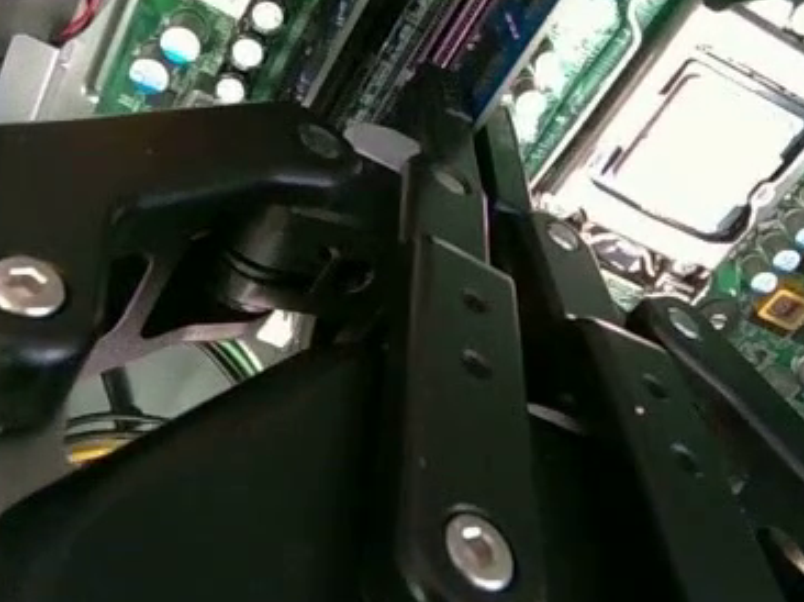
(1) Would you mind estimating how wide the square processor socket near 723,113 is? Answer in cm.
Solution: 5.5
